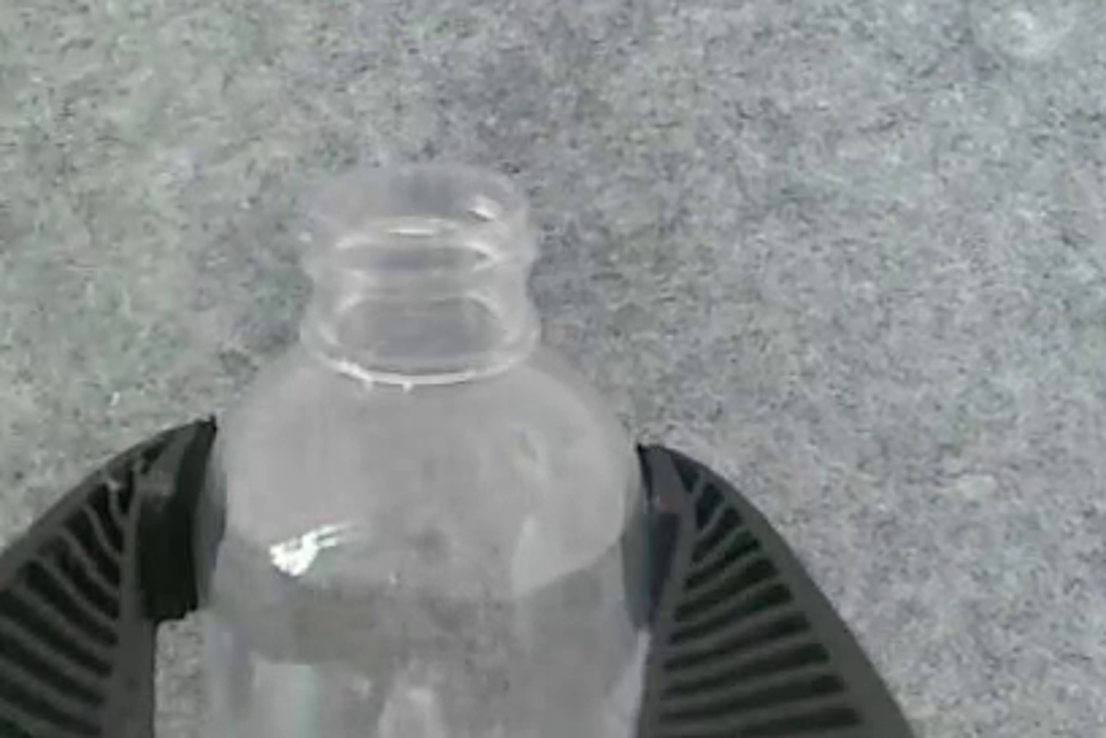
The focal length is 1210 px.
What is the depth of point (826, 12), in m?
0.302
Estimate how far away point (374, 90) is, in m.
0.294
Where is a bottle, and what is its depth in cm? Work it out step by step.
Pixel: (423, 566)
Opposite edges: (198, 544), (644, 544)
Size in pixels = 644 − 198 = 446 px
Real size ≈ 4.5 cm
Distance = focal length × real size ÷ size in pixels = 1210 × 4.5 ÷ 446 = 12.2 cm
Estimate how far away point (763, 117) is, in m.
0.291
